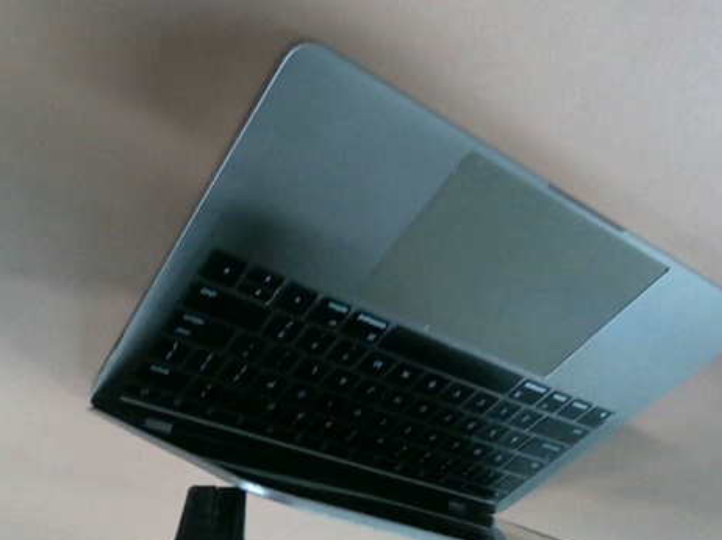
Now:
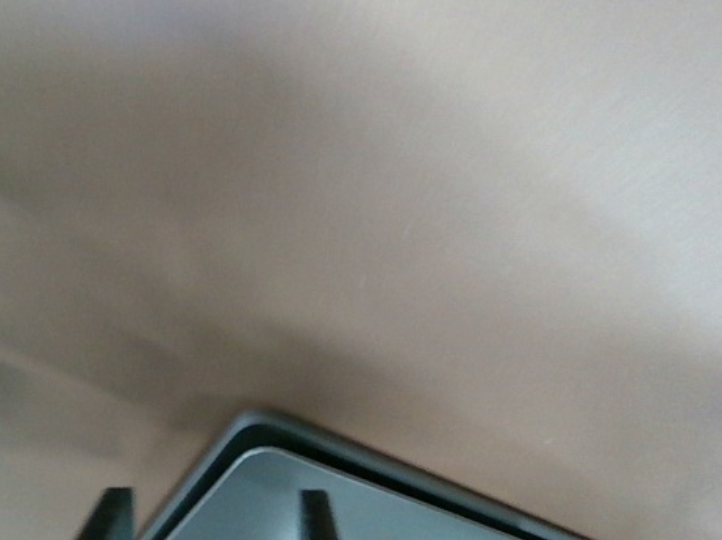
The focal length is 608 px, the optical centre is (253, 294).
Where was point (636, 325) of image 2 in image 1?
out of view
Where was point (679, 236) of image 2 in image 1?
out of view
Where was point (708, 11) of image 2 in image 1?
out of view
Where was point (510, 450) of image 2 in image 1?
[535, 104]
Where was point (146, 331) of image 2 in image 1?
out of view
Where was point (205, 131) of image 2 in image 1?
out of view
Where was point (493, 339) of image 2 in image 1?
out of view
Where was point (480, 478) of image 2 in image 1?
[507, 137]
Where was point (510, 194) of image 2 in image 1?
out of view
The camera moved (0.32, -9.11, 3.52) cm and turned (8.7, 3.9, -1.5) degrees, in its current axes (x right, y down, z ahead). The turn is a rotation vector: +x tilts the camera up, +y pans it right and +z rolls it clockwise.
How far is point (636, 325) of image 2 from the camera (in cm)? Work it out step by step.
Match in image 1: out of view, so can't triangulate
Depth ≈ 19.4 cm
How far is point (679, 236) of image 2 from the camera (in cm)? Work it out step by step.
Match in image 1: out of view, so can't triangulate
Depth ≈ 17.8 cm
